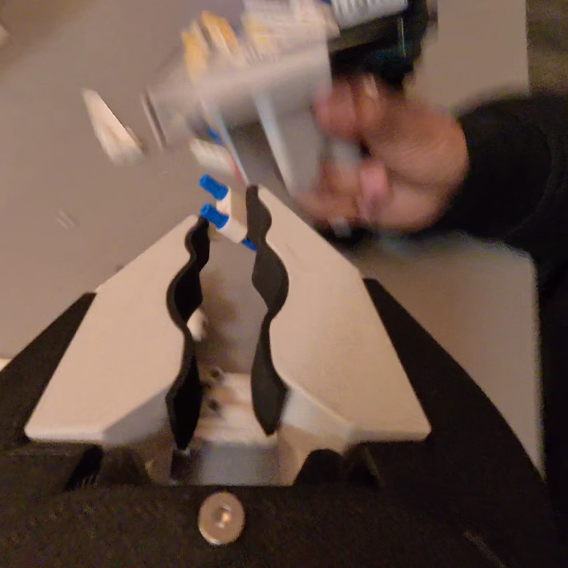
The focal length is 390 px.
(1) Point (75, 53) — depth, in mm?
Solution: 346 mm
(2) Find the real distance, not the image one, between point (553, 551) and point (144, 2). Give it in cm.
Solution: 53.7 cm
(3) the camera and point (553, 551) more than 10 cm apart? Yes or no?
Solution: no
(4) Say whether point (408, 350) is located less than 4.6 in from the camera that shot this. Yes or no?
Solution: yes
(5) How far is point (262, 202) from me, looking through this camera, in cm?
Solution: 12.3 cm
